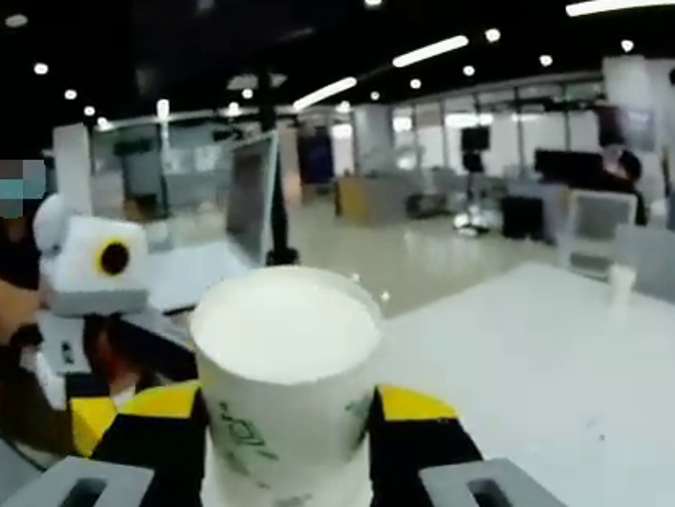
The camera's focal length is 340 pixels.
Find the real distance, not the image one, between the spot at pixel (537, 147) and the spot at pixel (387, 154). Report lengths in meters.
Approx. 2.61 metres.
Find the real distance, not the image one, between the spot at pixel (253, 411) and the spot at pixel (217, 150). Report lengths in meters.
Approx. 6.35 metres.
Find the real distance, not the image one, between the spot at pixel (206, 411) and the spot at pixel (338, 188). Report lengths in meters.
Approx. 5.65 metres.
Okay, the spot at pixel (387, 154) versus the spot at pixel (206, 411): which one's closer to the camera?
The spot at pixel (206, 411).
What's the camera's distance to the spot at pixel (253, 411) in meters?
Approx. 0.08 metres.
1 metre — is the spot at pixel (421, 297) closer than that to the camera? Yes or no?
No.
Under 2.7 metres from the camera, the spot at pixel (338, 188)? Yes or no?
No.
